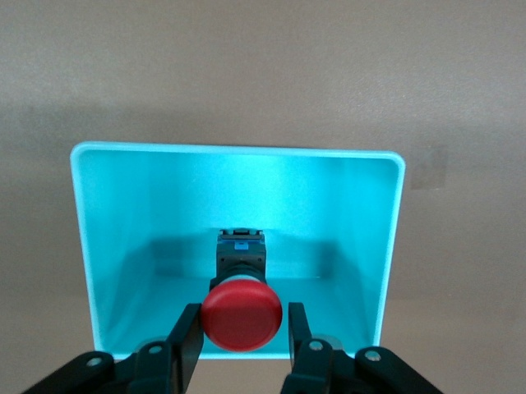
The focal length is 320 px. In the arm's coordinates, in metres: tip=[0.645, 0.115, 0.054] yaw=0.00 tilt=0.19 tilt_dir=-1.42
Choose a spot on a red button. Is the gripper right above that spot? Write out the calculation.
Red button: pixel (242, 313)
Going straight down, the gripper lands at: (245, 320)
Error right in the picture ≈ 0.000 m
Error up in the picture ≈ 0.015 m
Picture right, in the arm's axes = (cos(yaw), sin(yaw)) = (cos(0.00), sin(0.00)) = (1.000, 0.000)
Picture up, in the arm's axes = (-sin(yaw), cos(yaw)) = (0.000, 1.000)
Move = error right × picture right + error up × picture up = 0.000 × (1.000, 0.000) + 0.015 × (0.000, 1.000) = (0.000, 0.015) m
New position = tip + move = (0.645, 0.115) + (0.000, 0.015) = (0.645, 0.130) m
Distance to move = √(0.000² + 0.015²) = 0.015 m
Lined up (within 0.02 m)? 0.015 < 0.02, so yes
